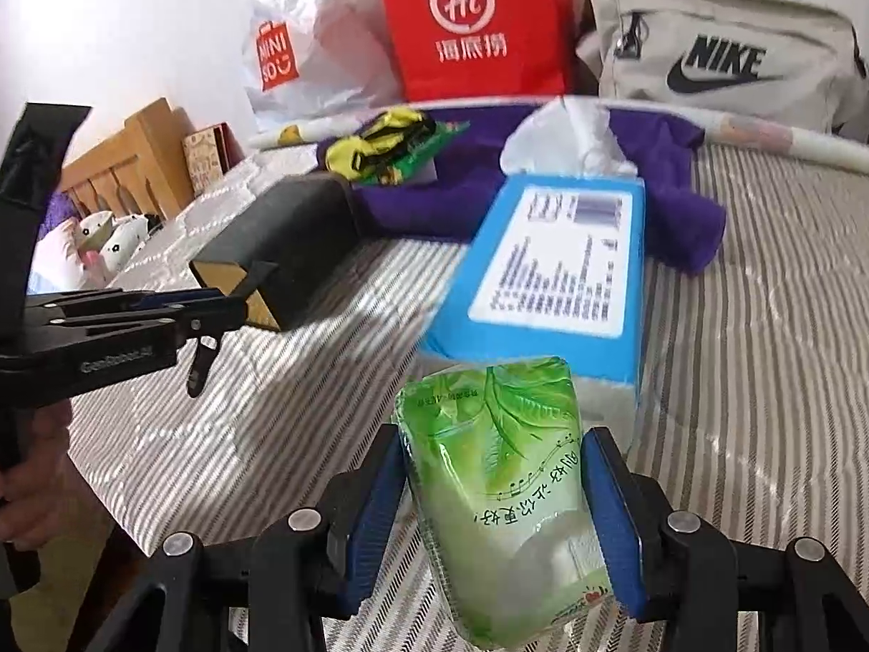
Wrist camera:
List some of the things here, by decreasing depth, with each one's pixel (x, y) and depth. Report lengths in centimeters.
1. white plastic bag: [570, 135], 33.0 cm
2. black box: [301, 228], 28.8 cm
3. purple cloth: [685, 229], 26.0 cm
4. blue tissue box: [555, 265], 20.3 cm

